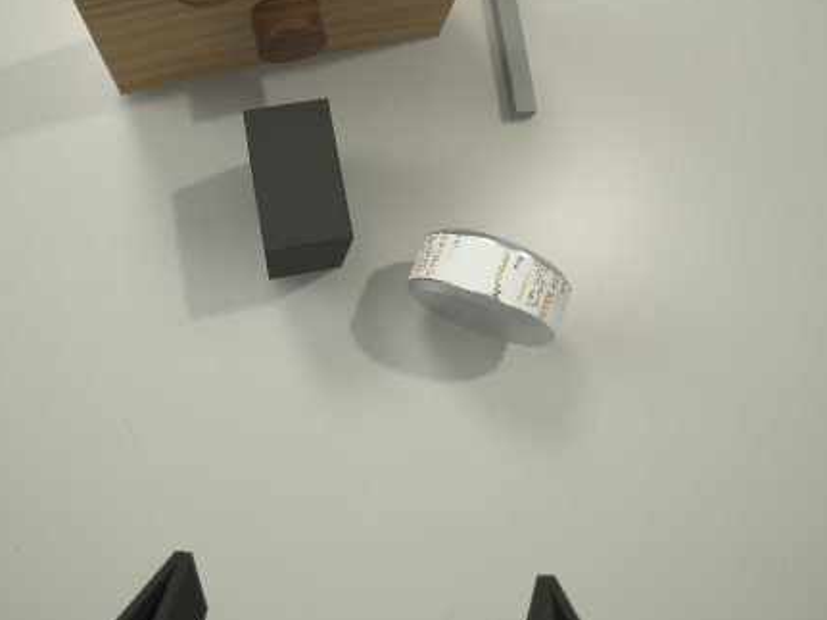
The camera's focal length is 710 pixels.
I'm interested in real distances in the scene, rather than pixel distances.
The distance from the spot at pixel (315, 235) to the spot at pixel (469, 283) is 8 centimeters.
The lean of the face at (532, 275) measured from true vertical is 77°.
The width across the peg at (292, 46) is 4 centimeters.
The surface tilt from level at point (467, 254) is 35°.
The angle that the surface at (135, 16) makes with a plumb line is 0°.
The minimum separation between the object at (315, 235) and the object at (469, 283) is 4 centimeters.
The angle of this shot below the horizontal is 78°.
